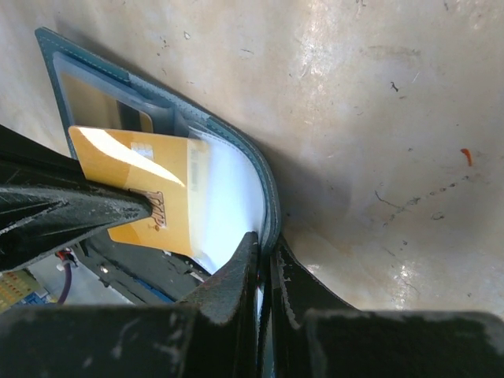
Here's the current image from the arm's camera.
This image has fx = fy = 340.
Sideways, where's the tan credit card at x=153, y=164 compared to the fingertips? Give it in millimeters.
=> 48 millimeters left
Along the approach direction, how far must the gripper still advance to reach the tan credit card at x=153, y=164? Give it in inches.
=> 0.8 inches
